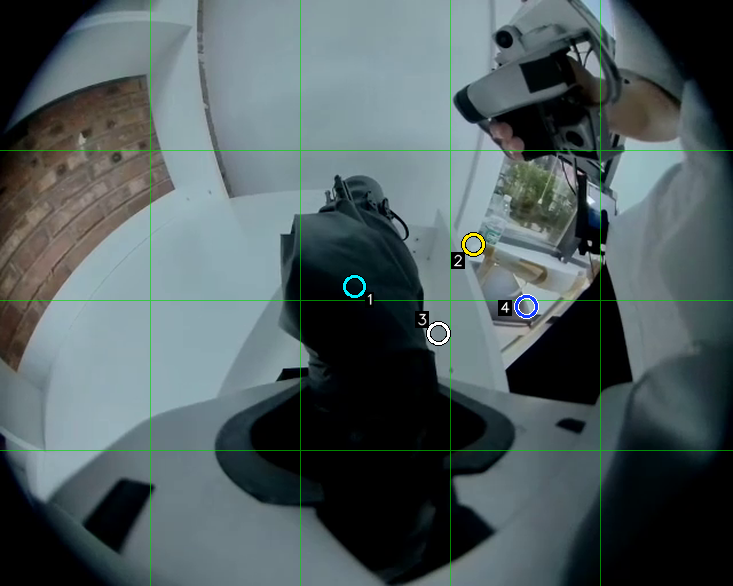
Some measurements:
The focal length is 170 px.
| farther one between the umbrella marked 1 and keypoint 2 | keypoint 2 |
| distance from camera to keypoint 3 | 244 millimeters |
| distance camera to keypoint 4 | 497 millimeters |
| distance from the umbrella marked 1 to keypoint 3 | 213 millimeters |
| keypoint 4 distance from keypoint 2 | 328 millimeters |
